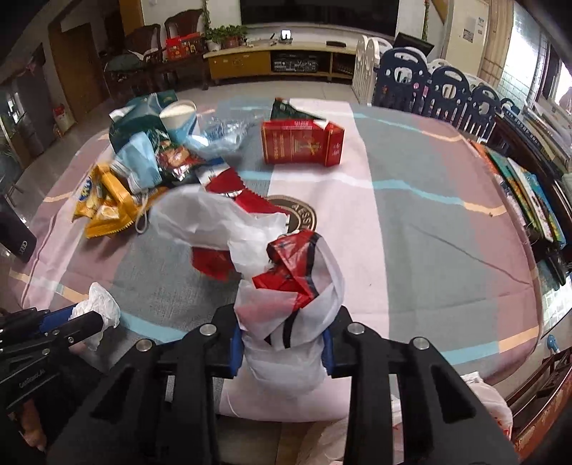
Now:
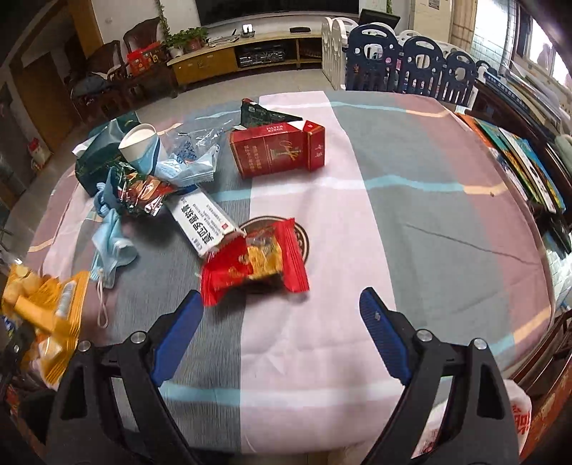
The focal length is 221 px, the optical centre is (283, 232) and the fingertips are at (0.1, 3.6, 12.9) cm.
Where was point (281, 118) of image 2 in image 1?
[307, 117]
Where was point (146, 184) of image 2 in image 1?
[176, 152]
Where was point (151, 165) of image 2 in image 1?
[186, 137]
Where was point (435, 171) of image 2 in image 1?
[440, 185]
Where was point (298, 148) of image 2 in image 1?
[319, 144]
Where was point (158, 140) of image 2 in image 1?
[195, 118]
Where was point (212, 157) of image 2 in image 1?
[237, 136]
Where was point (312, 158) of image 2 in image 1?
[330, 155]
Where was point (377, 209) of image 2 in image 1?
[381, 206]
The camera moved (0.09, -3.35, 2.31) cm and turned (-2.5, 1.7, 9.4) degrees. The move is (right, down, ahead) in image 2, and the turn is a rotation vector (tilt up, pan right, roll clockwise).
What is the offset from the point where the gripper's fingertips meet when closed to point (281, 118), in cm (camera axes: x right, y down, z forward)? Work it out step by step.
Match in image 1: (307, 117)
Lens distortion: too large to triangulate
Depth by eye ≈ 25.0 cm
Right of the camera ≈ -0.3 cm
Down from the camera ≈ -14.3 cm
Offset = (right, down, depth) − fingertips = (-0.3, -14.3, 25.0) − (0.1, 3.6, 12.9) = (-0.4, -17.9, 12.1) cm
Would the fingertips close on that exact spot? no
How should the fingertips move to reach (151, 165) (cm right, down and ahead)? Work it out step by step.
Match in image 1: (186, 137)
Lens distortion: large, but it mostly cancels out here
Corrected for the turn = (186, 137) rotated by (2.5, -1.7, -9.4) degrees = (161, 142)
Shift in y = 142 − 165 = -23 px
Pixels from centre = 142 − 232 = -90 px
Depth = (focal length × move down − pixels from centre × move ahead) / shift = (221 × (-3.35) − (-90) × 2.31) / (-23) = (-740.35 − (-207.9)) / (-23) = -532.45 / (-23) = 23.2 cm
Right of the camera ≈ -16.6 cm
Down from the camera ≈ -8.3 cm
Offset = (right, down, depth) − fingertips = (-16.6, -8.3, 23.2) − (0.1, 3.6, 12.9) = (-16.7, -11.9, 10.3) cm
Would the fingertips close on that exact spot? no
